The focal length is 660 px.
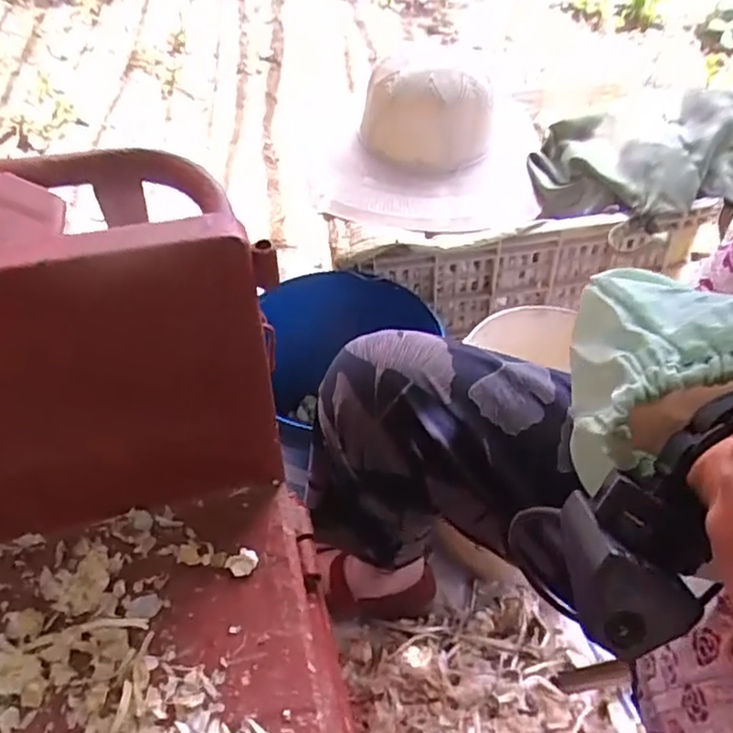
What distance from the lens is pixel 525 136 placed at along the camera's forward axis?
1012 mm

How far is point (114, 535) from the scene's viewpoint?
1.569 ft

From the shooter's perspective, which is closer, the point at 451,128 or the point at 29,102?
the point at 451,128

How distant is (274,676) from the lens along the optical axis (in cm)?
42.7

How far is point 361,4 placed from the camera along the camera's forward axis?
61.09 inches

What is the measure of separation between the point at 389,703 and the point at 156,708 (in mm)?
394

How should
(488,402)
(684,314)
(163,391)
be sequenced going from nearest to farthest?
(684,314)
(163,391)
(488,402)

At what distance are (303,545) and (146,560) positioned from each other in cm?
11.4

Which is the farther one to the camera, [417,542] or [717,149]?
[717,149]

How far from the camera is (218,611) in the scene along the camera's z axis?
0.45 meters

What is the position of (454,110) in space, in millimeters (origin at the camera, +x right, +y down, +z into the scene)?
(109, -316, 813)

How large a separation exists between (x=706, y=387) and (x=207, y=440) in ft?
1.03

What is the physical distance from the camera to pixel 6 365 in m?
0.35

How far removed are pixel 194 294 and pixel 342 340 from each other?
22.39 inches

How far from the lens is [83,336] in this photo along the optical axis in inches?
13.93

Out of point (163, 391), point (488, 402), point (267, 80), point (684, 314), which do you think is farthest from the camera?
point (267, 80)

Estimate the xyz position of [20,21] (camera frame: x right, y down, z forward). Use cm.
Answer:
(-104.9, -104.6, 199.9)

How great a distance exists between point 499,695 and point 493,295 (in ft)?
1.67

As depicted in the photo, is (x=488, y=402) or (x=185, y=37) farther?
(x=185, y=37)

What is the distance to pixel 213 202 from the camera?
0.36 metres

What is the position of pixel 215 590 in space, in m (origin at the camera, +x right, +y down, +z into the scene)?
(-0.106, 0.158, 0.463)

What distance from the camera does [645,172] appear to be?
0.84m

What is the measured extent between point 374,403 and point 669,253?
0.61 metres
